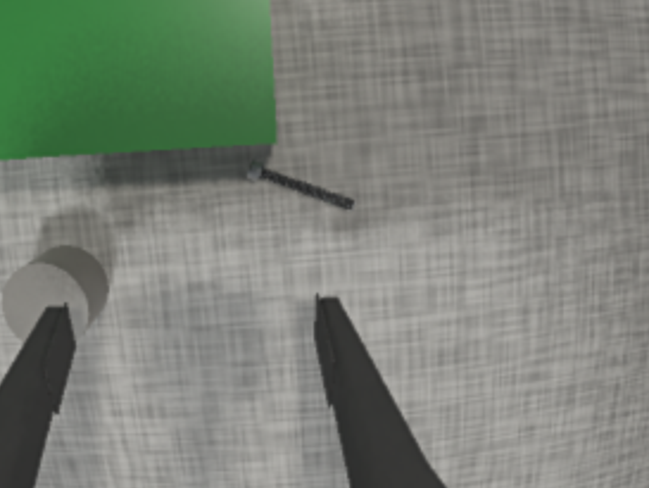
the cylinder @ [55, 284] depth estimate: 162 mm
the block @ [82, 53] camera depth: 133 mm
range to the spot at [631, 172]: 193 mm
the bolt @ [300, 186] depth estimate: 180 mm
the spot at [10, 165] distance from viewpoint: 176 mm
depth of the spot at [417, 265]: 193 mm
